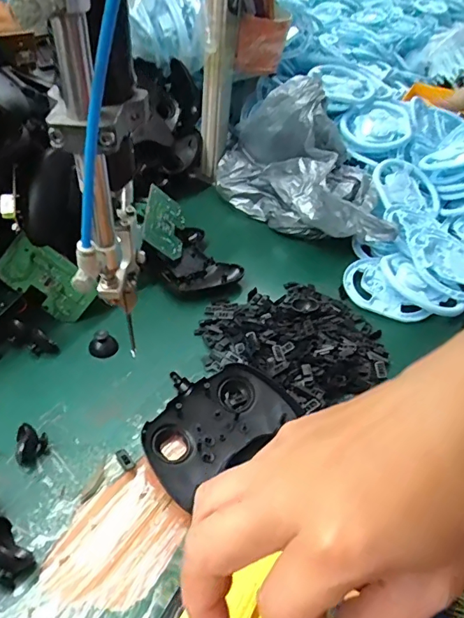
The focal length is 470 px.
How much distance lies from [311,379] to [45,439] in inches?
8.80

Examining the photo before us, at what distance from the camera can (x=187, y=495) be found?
0.33 metres

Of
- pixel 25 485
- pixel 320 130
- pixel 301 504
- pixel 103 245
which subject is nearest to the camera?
pixel 301 504

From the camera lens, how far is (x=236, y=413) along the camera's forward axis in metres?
0.39

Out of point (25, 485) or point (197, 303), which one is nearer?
point (25, 485)

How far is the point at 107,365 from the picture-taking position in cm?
43.6

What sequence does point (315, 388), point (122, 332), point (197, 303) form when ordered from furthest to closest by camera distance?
point (197, 303)
point (122, 332)
point (315, 388)

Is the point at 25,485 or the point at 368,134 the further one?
the point at 368,134

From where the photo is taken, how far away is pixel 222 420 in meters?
0.38

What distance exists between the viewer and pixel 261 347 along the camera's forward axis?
446 millimetres

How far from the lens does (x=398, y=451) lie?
16.8 cm

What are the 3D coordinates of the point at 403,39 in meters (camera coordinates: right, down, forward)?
(0.434, -0.683, 1.196)

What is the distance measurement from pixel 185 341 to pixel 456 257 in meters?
0.34

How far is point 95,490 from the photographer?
0.34 metres

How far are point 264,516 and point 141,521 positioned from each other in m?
0.19

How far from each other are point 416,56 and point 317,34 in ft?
1.73

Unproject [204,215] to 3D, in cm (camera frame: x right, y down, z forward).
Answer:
(-4.0, -14.0, 70.0)

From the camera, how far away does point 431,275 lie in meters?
0.53

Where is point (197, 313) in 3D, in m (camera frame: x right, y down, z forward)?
(-0.036, 0.005, 0.497)

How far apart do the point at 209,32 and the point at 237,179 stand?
18.8cm

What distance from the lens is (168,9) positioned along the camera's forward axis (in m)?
0.65

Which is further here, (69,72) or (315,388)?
(315,388)

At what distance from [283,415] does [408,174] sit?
17.12 inches
